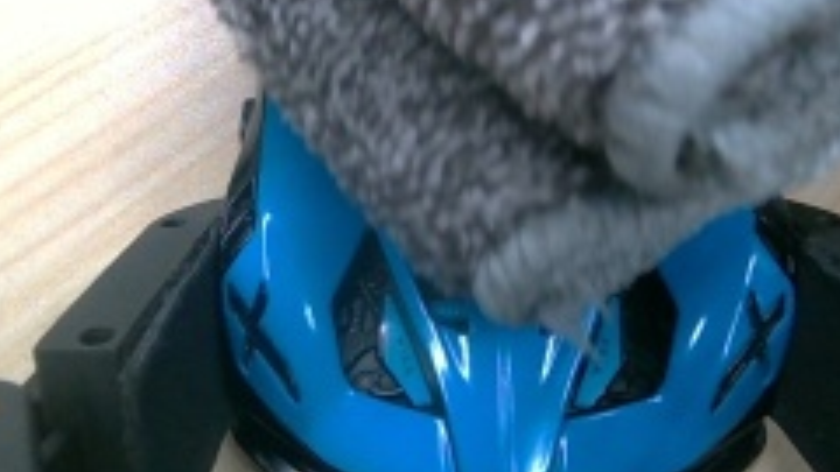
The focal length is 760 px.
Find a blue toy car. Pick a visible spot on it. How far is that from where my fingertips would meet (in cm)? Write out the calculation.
Where the fingertips would meet: pixel (485, 250), depth ≈ 11.4 cm
Blue toy car: pixel (505, 435), depth ≈ 7.5 cm
Forward = object depth - fingertip depth = 7.5 - 11.4 = -3.9 cm
Right of the fingertips ≈ -0.1 cm
Down from the fingertips ≈ 1.6 cm
Straight-line distance = √(forward² + right² + down²) = √((-3.9)² + (-0.1)² + 1.6²) = 4.2 cm
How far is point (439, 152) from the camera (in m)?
0.07
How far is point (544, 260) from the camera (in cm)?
6.9
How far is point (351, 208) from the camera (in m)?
0.08
